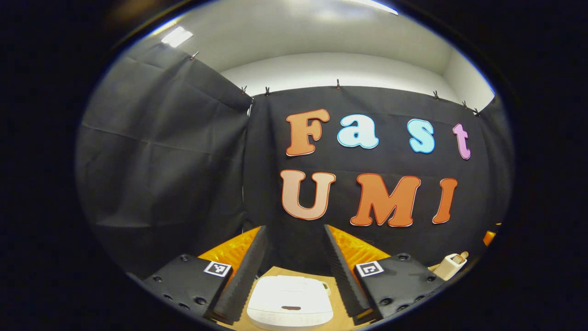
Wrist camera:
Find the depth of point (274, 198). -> 92.4 cm
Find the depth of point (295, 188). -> 85.9 cm
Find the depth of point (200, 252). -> 57.1 cm
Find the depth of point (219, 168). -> 82.1 cm
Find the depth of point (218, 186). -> 79.9 cm
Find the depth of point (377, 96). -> 76.1 cm
